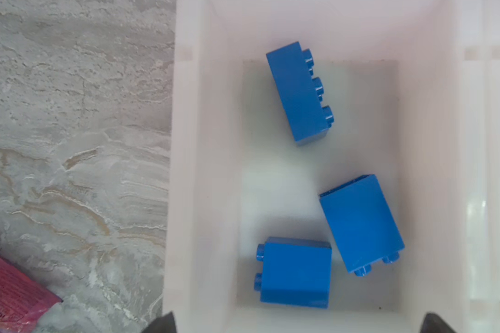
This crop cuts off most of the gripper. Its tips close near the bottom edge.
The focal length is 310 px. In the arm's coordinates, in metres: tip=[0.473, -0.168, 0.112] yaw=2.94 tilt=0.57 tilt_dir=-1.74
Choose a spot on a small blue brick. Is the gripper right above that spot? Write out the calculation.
Small blue brick: at (292, 280)
Spot straight below the gripper: (300, 266)
Gap right in the image ≈ -0.004 m
Gap up in the image ≈ -0.007 m
Image right, in the arm's axes = (cos(yaw), sin(yaw)) = (cos(2.94), sin(2.94)) = (-0.980, 0.200)
Image up, in the arm's axes = (-sin(yaw), cos(yaw)) = (-0.200, -0.980)
Move = gap right × image right + gap up × image up = -0.004 × (-0.980, 0.200) + (-0.007) × (-0.200, -0.980) = (0.005, 0.006) m
Goal = tip + move = (0.473, -0.168) + (0.005, 0.006) = (0.478, -0.162) m
Length of the move = √(0.005² + 0.006²) = 0.008 m
Lined up (within 0.02 m)? 0.008 < 0.02, so yes
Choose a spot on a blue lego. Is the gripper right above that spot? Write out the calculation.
Blue lego: at (366, 234)
Spot straight below the gripper: (300, 266)
Gap right in the image ≈ 0.034 m
Gap up in the image ≈ 0.018 m
Image right, in the arm's axes = (cos(yaw), sin(yaw)) = (cos(2.94), sin(2.94)) = (-0.980, 0.200)
Image up, in the arm's axes = (-sin(yaw), cos(yaw)) = (-0.200, -0.980)
Move = gap right × image right + gap up × image up = 0.034 × (-0.980, 0.200) + 0.018 × (-0.200, -0.980) = (-0.037, -0.011) m
Goal = tip + move = (0.473, -0.168) + (-0.037, -0.011) = (0.436, -0.179) m
Length of the move = √((-0.037)² + (-0.011)²) = 0.039 m
Lined up (within 0.02 m)? 0.039 ≥ 0.02, so no
